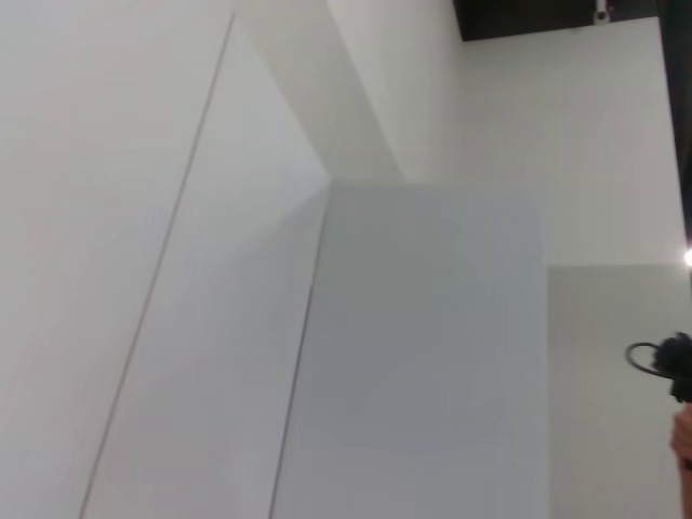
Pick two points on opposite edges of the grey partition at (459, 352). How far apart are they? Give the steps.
Physical size ≈ 38.0 cm
Edge pixels: (302, 352), (545, 352)
Size in the image = 545 - 302 = 243 px
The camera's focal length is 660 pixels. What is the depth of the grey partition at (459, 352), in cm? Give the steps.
Depth = focal length · physical size / size in the image = 660 · 38.0 / 243 = 103.2 cm
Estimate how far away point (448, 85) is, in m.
2.47
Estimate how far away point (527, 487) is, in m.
0.90
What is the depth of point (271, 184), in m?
1.01
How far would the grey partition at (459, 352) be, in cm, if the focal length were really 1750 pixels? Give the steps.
Depth = focal length · physical size / size in the image = 1750 · 38.0 / 243 = 273.7 cm
